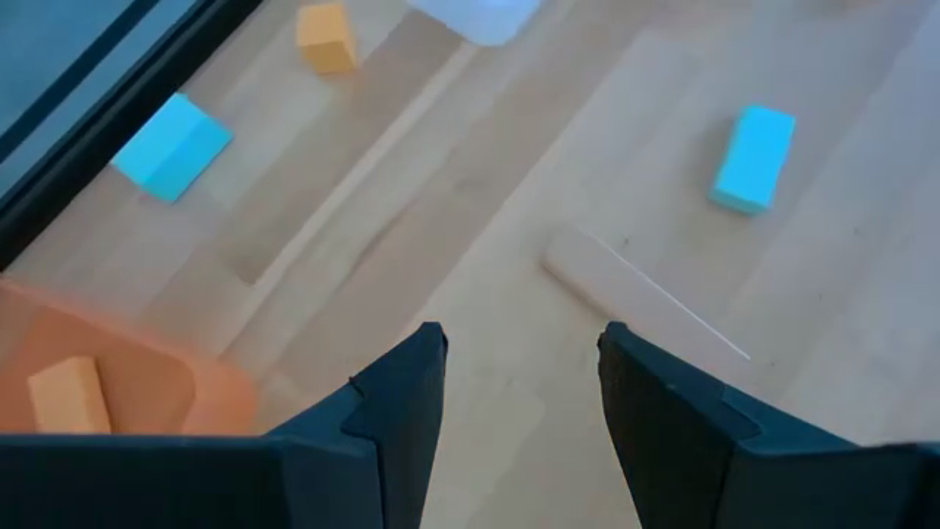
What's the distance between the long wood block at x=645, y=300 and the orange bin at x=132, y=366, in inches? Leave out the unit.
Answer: 12.3
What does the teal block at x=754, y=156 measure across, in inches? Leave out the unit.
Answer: 1.2
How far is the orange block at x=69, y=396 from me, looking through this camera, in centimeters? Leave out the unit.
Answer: 26.8
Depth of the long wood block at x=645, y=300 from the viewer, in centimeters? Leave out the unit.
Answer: 27.3
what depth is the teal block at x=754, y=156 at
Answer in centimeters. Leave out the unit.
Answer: 27.4
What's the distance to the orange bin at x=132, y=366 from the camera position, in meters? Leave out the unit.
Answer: 0.289
